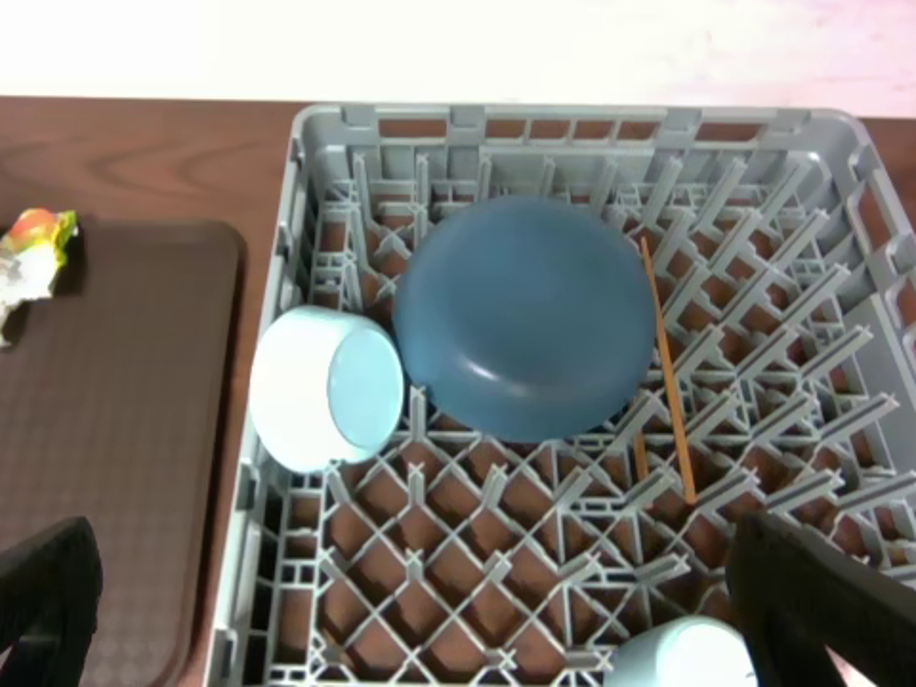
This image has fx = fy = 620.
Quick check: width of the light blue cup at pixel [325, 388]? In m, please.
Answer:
Probably around 0.109 m.
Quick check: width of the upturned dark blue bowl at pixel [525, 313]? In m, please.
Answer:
Probably around 0.187 m.
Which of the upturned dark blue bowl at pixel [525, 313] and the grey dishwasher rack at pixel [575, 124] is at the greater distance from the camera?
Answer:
It's the grey dishwasher rack.
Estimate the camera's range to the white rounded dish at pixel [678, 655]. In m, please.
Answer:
Somewhere near 0.318 m.
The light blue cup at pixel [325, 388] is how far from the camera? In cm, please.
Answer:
39.4 cm or so.
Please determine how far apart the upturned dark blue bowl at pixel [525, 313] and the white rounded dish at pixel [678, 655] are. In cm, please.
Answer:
Looks like 22.1 cm.
